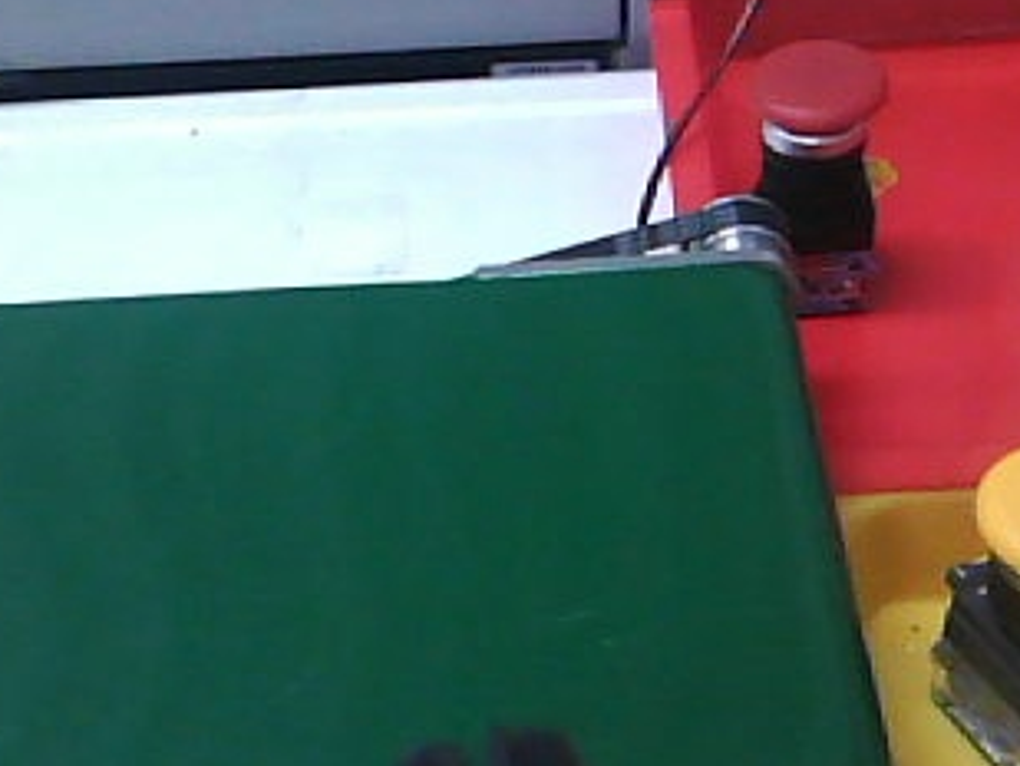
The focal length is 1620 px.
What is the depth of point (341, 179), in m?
0.56
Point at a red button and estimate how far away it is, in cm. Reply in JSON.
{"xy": [820, 90], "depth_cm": 43.8}
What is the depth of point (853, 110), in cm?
43.2
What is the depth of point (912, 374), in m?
0.47
